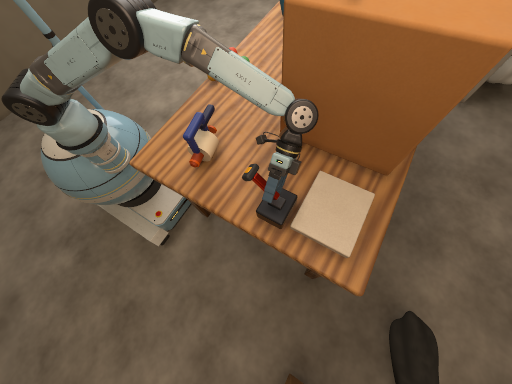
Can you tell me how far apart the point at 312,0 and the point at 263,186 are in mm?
440

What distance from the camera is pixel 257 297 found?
4.283ft

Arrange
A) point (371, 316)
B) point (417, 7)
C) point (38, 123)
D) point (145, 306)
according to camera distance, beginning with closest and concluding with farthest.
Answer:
point (417, 7) < point (38, 123) < point (371, 316) < point (145, 306)

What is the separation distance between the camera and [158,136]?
3.090 feet

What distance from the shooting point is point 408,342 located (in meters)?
1.04

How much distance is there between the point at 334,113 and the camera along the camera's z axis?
25.99 inches

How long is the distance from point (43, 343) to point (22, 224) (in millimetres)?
923

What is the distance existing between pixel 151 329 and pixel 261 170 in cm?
120.9

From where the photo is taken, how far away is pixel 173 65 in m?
2.33

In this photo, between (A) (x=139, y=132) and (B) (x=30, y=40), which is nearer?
(A) (x=139, y=132)

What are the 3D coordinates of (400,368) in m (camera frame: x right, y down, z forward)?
(0.693, 0.846, 1.019)

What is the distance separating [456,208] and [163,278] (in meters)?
2.01

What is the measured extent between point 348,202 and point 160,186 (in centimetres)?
121.6

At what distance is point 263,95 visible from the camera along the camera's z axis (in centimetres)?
48.7

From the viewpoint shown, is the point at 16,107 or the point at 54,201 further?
the point at 54,201

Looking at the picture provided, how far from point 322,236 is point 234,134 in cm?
54.7

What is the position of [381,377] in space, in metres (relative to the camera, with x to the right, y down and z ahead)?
(0.651, 0.962, 1.102)

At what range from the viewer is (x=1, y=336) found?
1332 millimetres

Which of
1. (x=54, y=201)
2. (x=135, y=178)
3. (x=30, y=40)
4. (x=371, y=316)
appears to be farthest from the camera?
(x=30, y=40)

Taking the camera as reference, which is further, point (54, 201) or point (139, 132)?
point (54, 201)

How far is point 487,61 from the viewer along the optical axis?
1.277ft

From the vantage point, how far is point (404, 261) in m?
1.32

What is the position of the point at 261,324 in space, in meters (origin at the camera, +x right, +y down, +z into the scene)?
(0.032, 0.776, 1.244)
